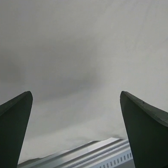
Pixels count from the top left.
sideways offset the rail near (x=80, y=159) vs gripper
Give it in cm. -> Right 2.1 centimeters.
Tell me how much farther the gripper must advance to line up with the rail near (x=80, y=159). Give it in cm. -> 3.1 centimeters.
